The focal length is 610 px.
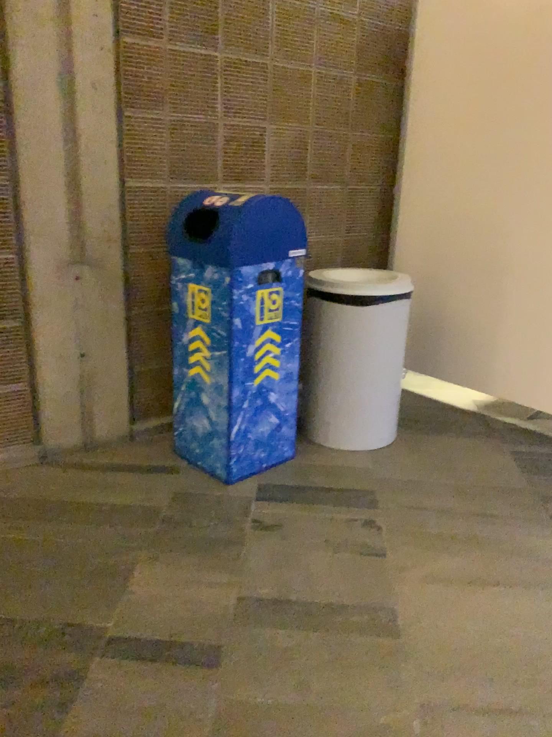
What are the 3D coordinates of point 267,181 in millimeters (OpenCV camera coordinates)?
(-34, -816, 2799)

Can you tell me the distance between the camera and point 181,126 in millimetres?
2453

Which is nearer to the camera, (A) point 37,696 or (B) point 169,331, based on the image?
(A) point 37,696

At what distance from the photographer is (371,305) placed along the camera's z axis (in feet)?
8.14

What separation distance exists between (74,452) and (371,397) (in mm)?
1247

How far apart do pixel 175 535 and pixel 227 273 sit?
89 centimetres

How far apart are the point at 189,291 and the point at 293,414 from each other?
26.3 inches

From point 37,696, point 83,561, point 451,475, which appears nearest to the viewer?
point 37,696

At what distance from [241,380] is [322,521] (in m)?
0.57

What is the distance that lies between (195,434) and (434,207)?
5.38 ft

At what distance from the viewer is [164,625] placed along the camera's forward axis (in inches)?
63.3

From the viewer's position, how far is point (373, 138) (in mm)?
3131

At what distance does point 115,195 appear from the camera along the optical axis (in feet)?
7.69

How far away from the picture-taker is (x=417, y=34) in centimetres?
295

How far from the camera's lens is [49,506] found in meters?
2.14

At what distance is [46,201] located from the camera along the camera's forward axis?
219 centimetres

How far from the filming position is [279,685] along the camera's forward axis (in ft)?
4.72

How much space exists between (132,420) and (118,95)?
1308 millimetres

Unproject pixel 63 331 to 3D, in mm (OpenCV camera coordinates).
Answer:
(-812, -112, 2355)

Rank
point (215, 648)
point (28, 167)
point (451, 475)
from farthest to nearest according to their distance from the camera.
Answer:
point (451, 475) > point (28, 167) > point (215, 648)

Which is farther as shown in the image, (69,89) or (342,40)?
(342,40)

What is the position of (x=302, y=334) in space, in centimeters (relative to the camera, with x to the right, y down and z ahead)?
(13, -12, 290)

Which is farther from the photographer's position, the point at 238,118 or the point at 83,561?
the point at 238,118
